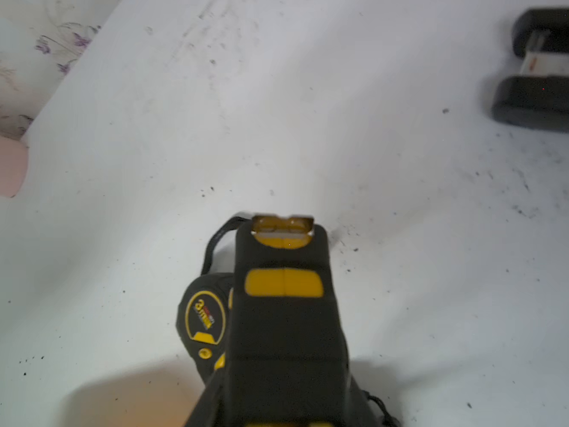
- At what distance from the camera does the point at (347, 249) appear, in cm? Answer in a sentence.
- The distance between the lens and the point at (347, 249) is 20.2 cm.
- In terms of distance to the camera, which is greater: the point at (458, 116) or the point at (76, 211)? Answer in a sentence.
- Between the point at (458, 116) and the point at (76, 211), the object deeper in the scene is the point at (76, 211).
- How far back from the lens is the point at (141, 378), in cm? Answer in a sentence.
- The point at (141, 378) lies at roughly 27.2 cm from the camera.
